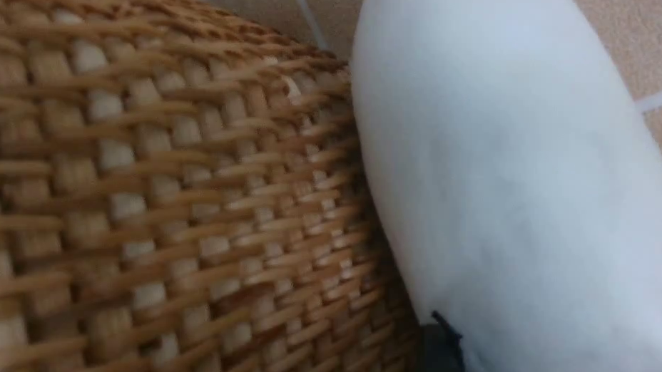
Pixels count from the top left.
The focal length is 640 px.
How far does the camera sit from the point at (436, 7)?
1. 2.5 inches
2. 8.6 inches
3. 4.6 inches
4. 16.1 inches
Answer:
3
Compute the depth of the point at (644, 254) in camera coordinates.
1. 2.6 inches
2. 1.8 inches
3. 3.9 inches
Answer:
3
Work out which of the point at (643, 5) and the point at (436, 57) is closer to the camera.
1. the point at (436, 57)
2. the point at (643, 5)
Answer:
1
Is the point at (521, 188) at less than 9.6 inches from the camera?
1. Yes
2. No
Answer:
1
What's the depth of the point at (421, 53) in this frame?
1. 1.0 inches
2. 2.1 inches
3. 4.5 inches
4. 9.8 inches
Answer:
3
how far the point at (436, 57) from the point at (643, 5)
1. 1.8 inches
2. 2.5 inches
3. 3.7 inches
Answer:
2
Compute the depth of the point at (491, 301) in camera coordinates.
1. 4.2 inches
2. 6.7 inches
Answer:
1
